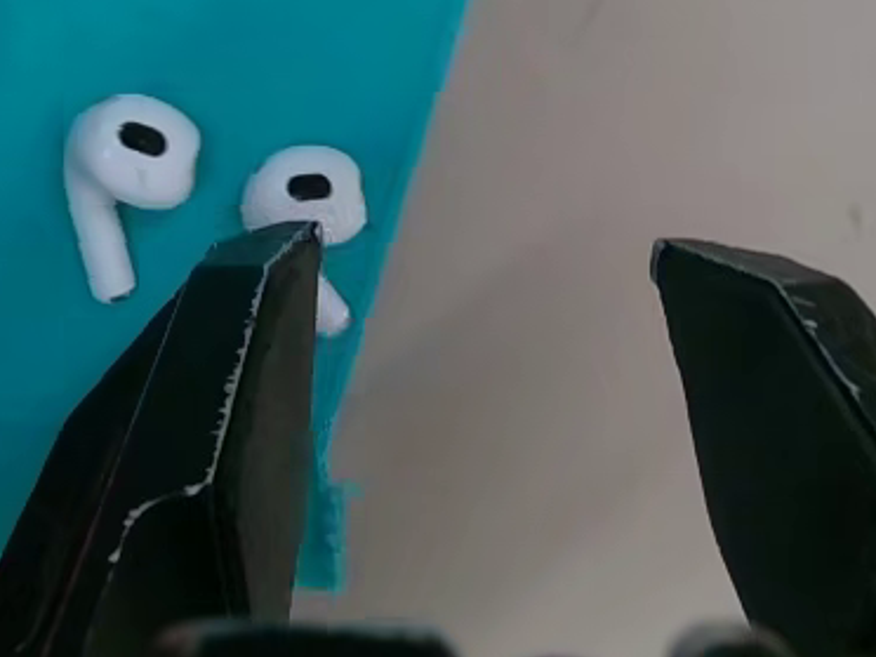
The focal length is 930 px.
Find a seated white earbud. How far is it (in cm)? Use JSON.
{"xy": [135, 147], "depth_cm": 13.1}
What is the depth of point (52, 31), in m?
0.128
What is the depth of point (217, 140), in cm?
13.8
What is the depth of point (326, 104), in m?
0.140
